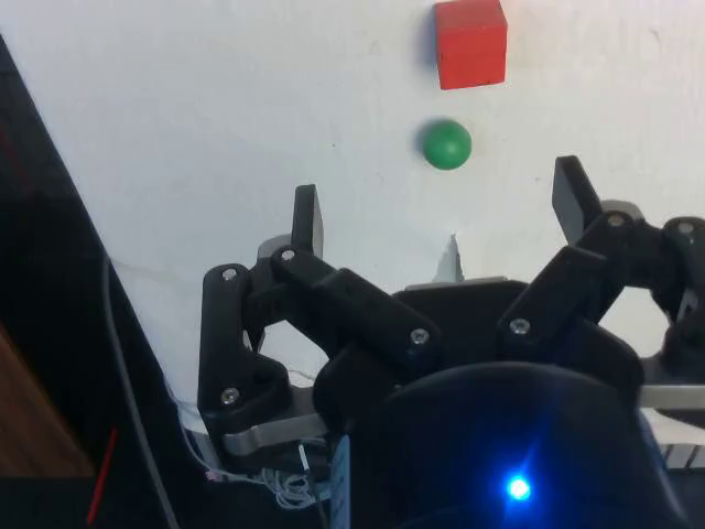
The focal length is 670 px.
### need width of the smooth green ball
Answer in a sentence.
The span of the smooth green ball from edge to edge is 4.1 cm.

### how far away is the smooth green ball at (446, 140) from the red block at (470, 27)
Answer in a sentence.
The segment joining the red block at (470, 27) and the smooth green ball at (446, 140) has a length of 10.8 cm.

